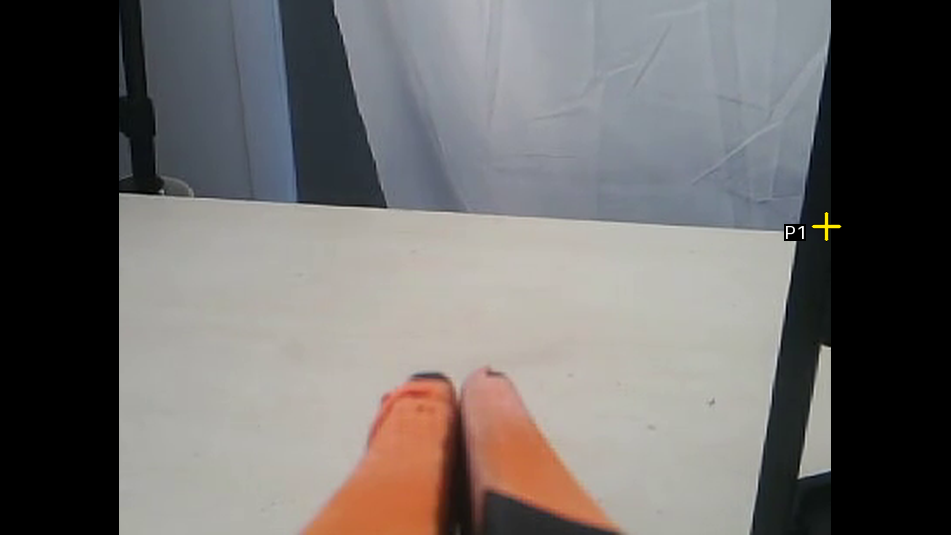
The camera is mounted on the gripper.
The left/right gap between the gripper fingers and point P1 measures 11 centimetres to the right.
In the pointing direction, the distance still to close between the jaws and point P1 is 13 centimetres.
